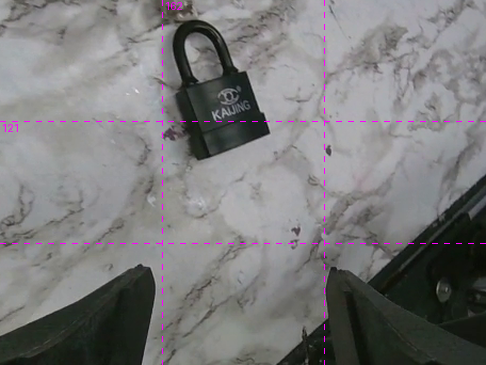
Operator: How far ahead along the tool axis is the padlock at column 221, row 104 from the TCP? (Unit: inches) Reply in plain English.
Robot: Along where the gripper points, the separation between its tips and the padlock at column 221, row 104 is 6.3 inches.
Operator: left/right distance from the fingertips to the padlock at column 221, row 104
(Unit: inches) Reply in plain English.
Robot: With respect to the gripper tips, the lateral displacement of the padlock at column 221, row 104 is 0.7 inches left.
